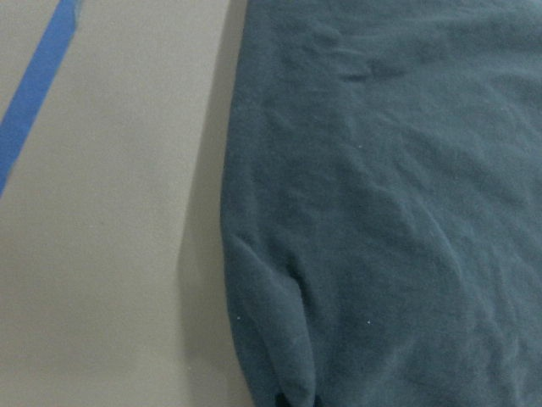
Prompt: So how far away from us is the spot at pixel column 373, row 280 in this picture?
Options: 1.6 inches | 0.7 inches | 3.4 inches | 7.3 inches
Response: 7.3 inches

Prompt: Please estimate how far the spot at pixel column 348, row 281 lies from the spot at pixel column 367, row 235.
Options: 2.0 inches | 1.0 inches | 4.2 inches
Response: 1.0 inches

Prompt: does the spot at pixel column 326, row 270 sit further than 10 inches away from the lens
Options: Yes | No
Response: No

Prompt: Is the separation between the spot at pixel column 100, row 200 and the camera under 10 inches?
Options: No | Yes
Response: Yes

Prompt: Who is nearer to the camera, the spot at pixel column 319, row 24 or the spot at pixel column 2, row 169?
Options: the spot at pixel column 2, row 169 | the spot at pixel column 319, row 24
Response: the spot at pixel column 2, row 169

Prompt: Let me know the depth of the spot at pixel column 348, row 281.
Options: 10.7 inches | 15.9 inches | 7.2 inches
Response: 7.2 inches

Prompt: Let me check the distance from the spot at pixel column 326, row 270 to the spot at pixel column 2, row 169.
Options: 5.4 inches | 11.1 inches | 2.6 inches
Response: 5.4 inches

